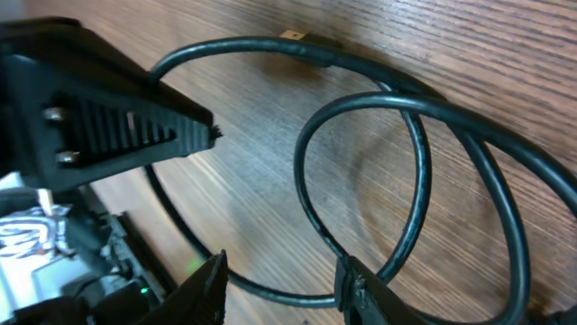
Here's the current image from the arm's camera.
> Which sits in front relative to the camera, pixel (290, 272) or pixel (559, 72)?
Pixel (559, 72)
> which of pixel (95, 73) and pixel (333, 311) does the camera see from farther away
Pixel (333, 311)
> distance from pixel (402, 42) to pixel (333, 311)?
Approximately 17.8 cm
> What distance is pixel (79, 224) from the camera at?
Approximately 206.9 cm
> How far into the scene is pixel (16, 47), counting from the camera?
Approximately 10.8 cm
> What distance separates pixel (402, 42) from the camera?
Approximately 13.4 cm
> Distance, pixel (16, 47) to pixel (95, 73)?
Approximately 2.5 cm
